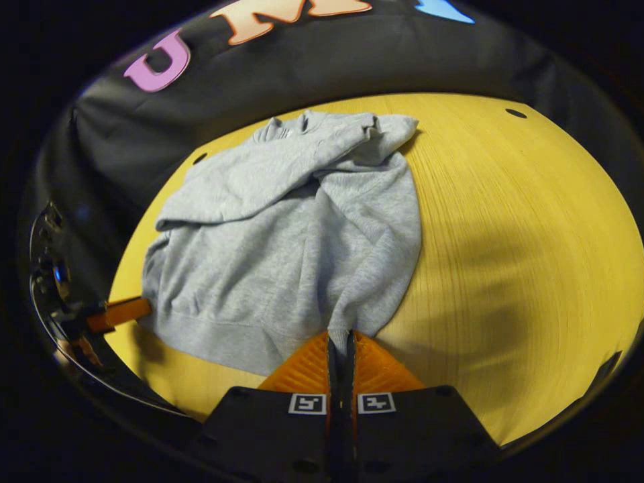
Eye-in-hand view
**Estimate the distance between the camera and the spot at pixel [296, 233]. [centimetres] Leave out the unit.**
22.3

**Tell me how far into the scene the spot at pixel [233, 341] sits, measured from the camera. [centimetres] Leave out the unit.**
17.2

**Find how much deeper the spot at pixel [357, 261] is than the spot at pixel [345, 348] in this image. [centimetres] Leave out the unit.**
5.5

**Can you tell how far the spot at pixel [343, 135] is from the camera? [centimetres] Leave out the unit.**
19.4

**How far from the camera would you say the spot at pixel [501, 194] is? [centimetres] Leave out the unit.**
17.4

**How far does the spot at pixel [430, 263] lie from the point of view of this shot? [centimetres] Leave out the unit.**
16.6

